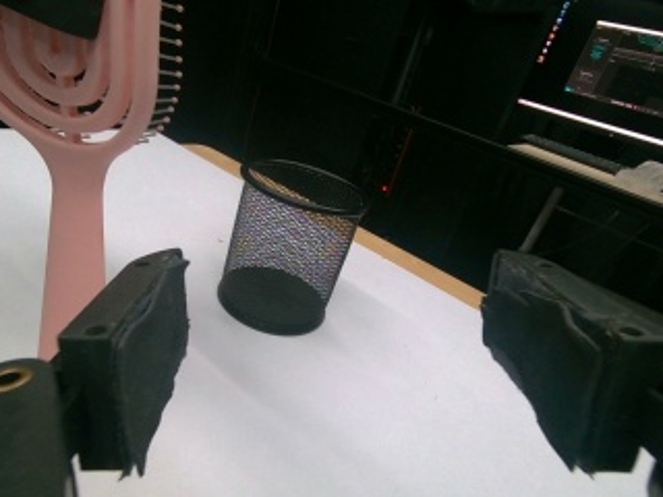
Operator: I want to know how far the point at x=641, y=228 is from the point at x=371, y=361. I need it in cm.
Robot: ~155.4 centimeters.
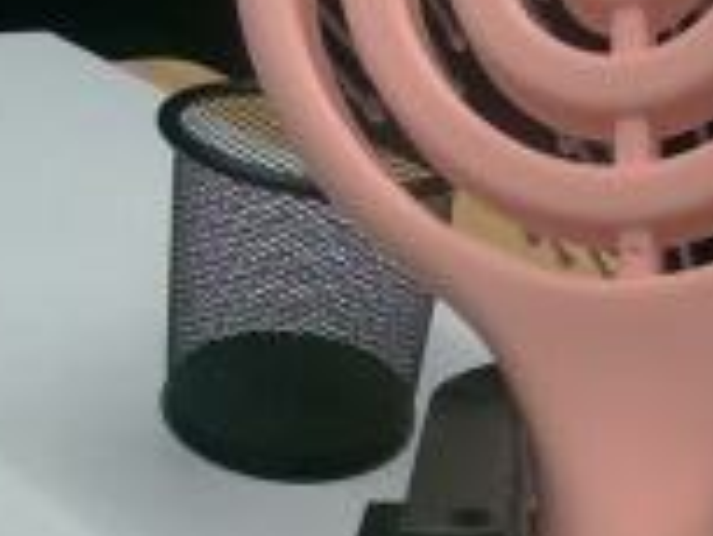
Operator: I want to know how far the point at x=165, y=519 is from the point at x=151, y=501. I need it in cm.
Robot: ~0.9 centimeters.
